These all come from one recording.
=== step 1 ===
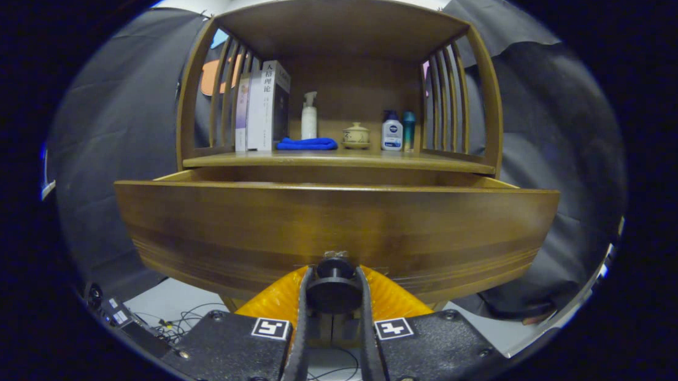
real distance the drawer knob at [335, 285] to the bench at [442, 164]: 9.8 in
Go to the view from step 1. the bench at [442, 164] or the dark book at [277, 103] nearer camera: the bench
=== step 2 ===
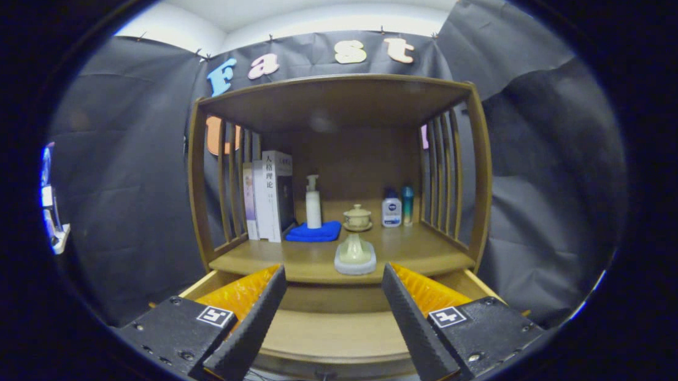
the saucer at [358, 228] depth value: 22.3 in
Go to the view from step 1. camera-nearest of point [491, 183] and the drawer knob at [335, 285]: the drawer knob at [335, 285]
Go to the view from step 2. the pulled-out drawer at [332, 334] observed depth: 10.0 in
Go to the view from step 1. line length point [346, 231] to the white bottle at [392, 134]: 19.2 in
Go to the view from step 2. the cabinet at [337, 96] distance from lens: 14.3 in
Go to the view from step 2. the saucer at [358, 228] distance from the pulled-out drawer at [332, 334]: 14.2 in
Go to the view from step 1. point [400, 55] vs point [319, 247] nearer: point [319, 247]
